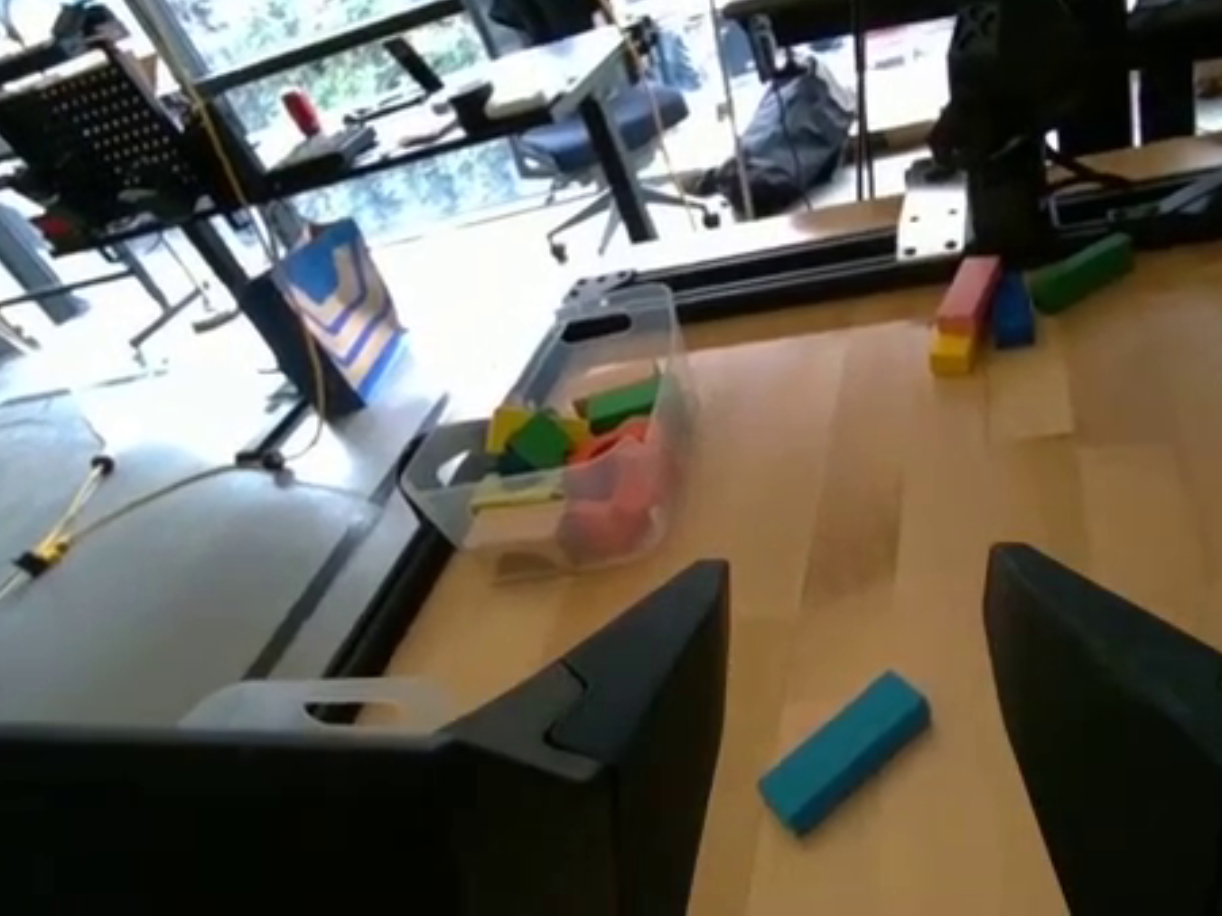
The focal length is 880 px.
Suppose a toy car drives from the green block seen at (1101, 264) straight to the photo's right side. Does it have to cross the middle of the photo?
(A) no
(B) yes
(A) no
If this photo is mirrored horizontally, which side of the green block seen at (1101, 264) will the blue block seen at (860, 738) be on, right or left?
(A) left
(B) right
(B) right
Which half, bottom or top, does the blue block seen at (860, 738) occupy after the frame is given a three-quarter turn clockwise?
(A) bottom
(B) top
(B) top
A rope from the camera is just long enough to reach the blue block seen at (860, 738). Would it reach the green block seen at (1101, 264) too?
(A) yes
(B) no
(B) no
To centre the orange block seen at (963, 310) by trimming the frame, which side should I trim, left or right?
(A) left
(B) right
(A) left
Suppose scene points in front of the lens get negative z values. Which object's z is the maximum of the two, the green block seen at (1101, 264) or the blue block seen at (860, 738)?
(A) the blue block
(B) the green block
(A) the blue block
